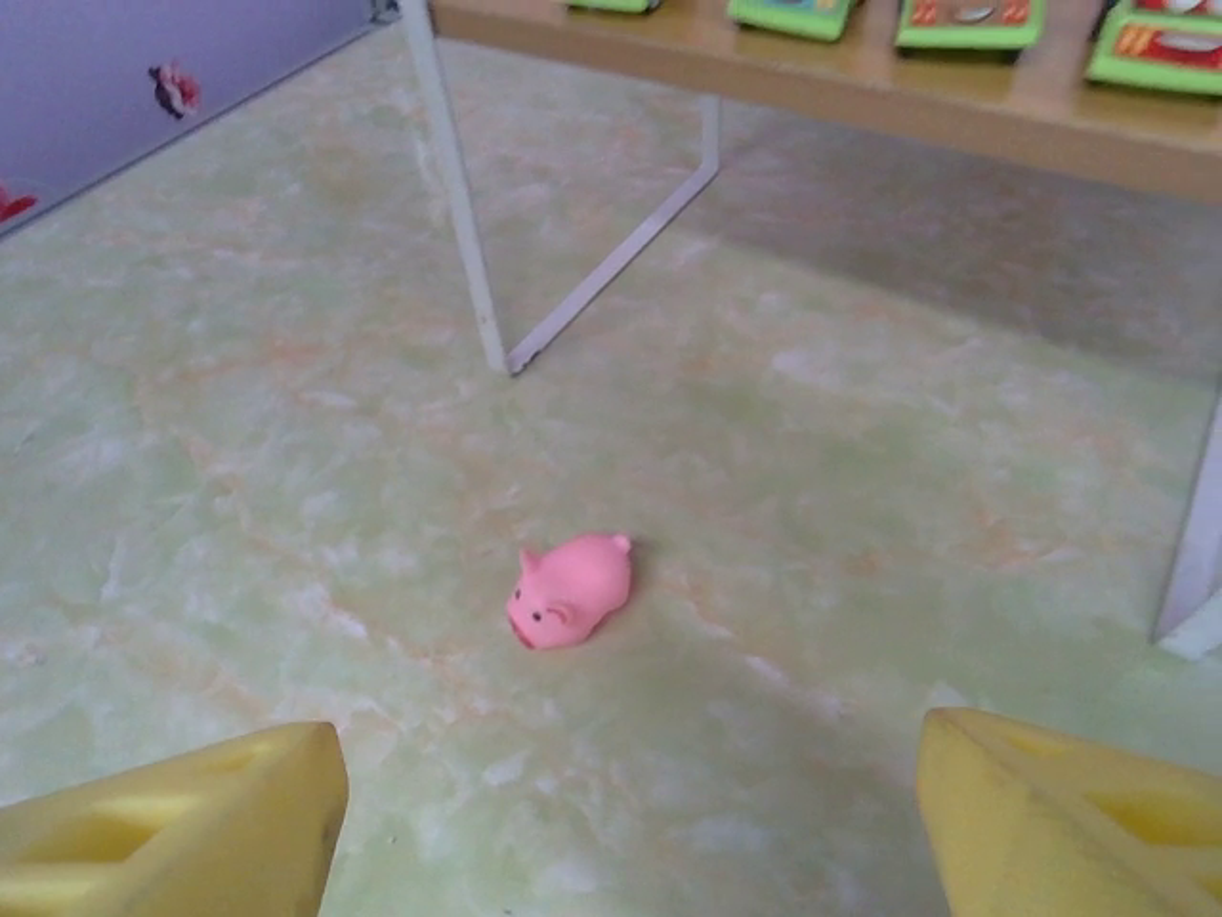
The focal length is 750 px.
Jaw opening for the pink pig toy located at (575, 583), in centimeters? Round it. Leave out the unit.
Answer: 4
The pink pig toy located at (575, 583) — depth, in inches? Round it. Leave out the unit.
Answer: 10
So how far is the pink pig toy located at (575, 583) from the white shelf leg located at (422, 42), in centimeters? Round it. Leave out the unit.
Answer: 18
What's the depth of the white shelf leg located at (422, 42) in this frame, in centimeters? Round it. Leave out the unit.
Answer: 24
